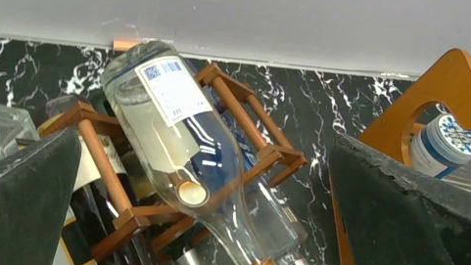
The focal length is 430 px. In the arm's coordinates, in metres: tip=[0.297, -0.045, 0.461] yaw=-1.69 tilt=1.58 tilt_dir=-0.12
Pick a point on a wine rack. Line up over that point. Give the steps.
Wine rack: at (102, 165)
Where the gripper would land: below the image
Gap right in the image ≈ -0.033 m
Gap up in the image ≈ 0.105 m
Image right, in the arm's axes = (cos(yaw), sin(yaw)) = (cos(-1.69), sin(-1.69)) = (-0.119, -0.993)
Image up, in the arm's axes = (-sin(yaw), cos(yaw)) = (0.993, -0.119)
Move = gap right × image right + gap up × image up = -0.033 × (-0.119, -0.993) + 0.105 × (0.993, -0.119) = (0.108, 0.020) m
New position = tip + move = (0.297, -0.045) + (0.108, 0.020) = (0.405, -0.025) m
Length of the move = √(0.108² + 0.020²) = 0.110 m
Already lined up (within 0.02 m)? 0.110 ≥ 0.02, so no
